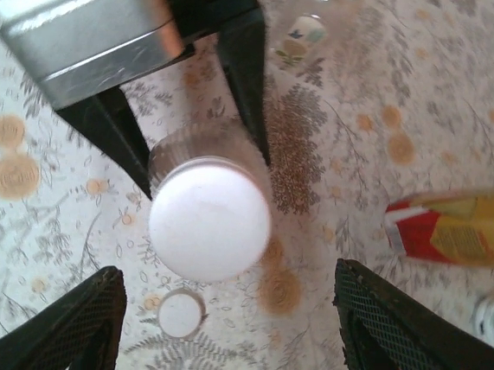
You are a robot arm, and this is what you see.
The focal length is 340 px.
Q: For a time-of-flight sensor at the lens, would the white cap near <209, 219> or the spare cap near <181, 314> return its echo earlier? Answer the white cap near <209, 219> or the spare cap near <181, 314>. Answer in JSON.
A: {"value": "the white cap"}
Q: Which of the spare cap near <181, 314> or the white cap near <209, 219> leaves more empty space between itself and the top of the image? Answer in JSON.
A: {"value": "the spare cap"}
